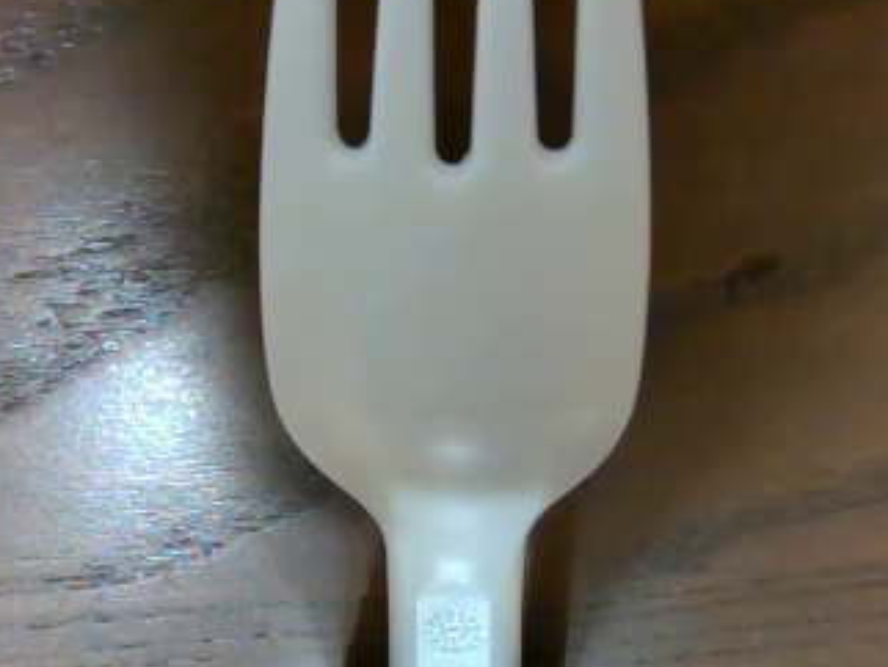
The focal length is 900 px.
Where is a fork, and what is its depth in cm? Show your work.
Pixel: (450, 274)
Opposite edges: (282, 413), (627, 413)
Span in pixels = 627 - 282 = 345 px
Physical span ≈ 2.5 cm
Distance from the camera = focal length · physical span / span in pixels = 900 · 2.5 / 345 = 6.5 cm
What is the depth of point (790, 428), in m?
0.08
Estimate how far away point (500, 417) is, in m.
0.07
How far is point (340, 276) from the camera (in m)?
0.06
